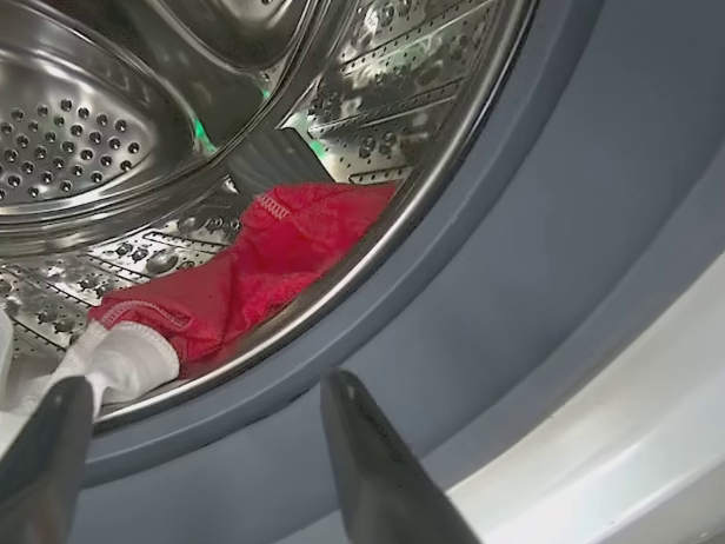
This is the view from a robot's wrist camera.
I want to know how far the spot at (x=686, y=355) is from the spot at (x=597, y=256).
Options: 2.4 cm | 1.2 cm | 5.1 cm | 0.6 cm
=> 5.1 cm
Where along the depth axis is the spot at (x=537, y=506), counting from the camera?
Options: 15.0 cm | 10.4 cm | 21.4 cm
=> 21.4 cm
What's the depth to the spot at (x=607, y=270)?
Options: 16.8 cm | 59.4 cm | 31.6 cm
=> 16.8 cm
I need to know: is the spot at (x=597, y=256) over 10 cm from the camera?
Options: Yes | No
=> Yes
